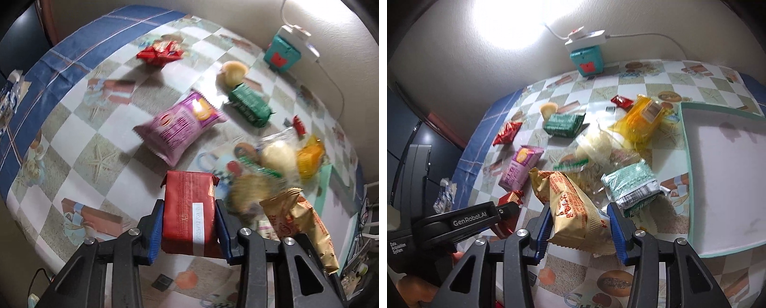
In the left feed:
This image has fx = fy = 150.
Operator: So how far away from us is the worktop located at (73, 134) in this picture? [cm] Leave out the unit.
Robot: 17.0
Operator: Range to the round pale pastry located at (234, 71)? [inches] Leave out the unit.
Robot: 8.7
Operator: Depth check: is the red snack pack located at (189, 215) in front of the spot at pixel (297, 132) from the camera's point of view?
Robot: yep
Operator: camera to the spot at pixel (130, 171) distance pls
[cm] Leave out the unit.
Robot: 17.3
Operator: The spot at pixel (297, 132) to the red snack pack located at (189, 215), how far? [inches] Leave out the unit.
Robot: 11.2
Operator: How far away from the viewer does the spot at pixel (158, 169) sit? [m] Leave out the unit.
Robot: 0.181
